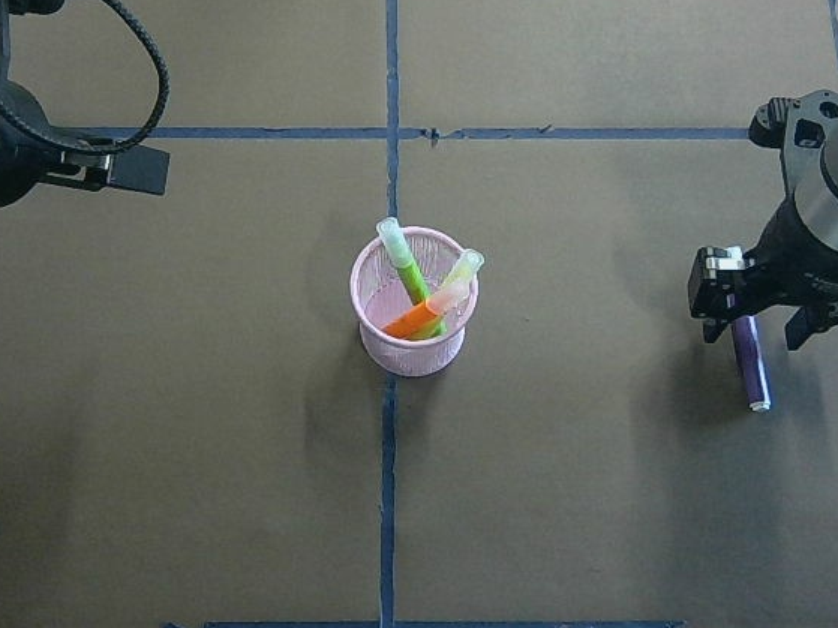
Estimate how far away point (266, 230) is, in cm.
86.4
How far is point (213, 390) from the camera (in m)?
0.817
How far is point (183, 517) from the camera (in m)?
0.784
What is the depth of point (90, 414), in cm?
81.3
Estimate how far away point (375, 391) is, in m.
0.819
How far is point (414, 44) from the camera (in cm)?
93.0
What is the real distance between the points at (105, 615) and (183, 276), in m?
0.264
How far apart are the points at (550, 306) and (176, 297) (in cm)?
30.2
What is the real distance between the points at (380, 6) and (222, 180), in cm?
21.4
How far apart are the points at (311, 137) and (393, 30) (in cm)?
12.7
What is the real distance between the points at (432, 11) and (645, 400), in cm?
39.3
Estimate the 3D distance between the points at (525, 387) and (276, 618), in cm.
25.3
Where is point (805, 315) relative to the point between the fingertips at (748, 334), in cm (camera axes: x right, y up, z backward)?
3.5, 1.7, 2.6
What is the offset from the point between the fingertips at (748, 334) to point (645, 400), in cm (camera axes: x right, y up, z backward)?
-8.1, -5.1, 0.0
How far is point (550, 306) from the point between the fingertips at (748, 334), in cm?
15.5
